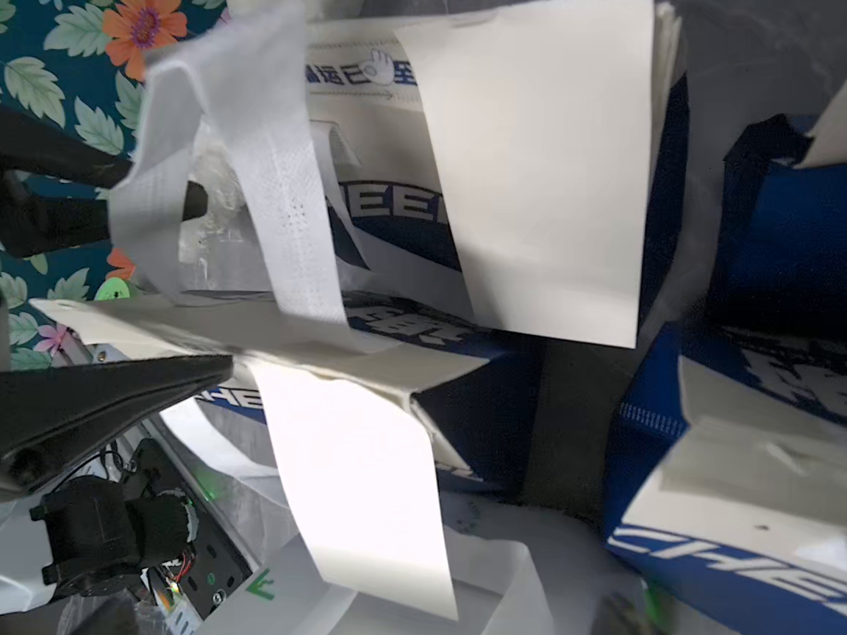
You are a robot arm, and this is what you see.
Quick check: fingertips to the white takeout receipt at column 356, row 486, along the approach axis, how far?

I'd say 0.083 m.

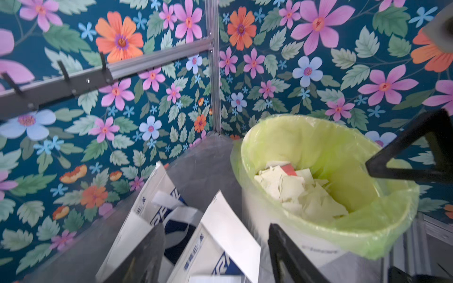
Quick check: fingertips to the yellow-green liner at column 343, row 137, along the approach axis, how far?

I'd say 0.245 m.

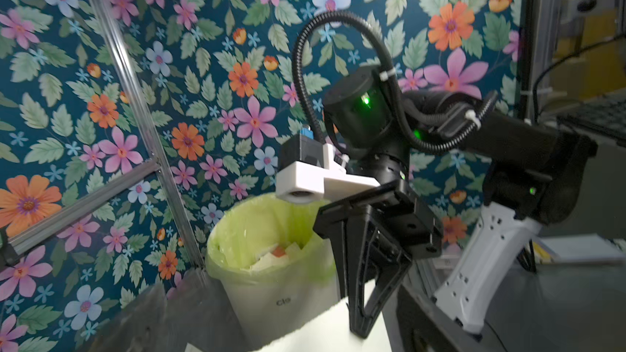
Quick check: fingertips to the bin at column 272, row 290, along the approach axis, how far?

I'd say 0.213 m.

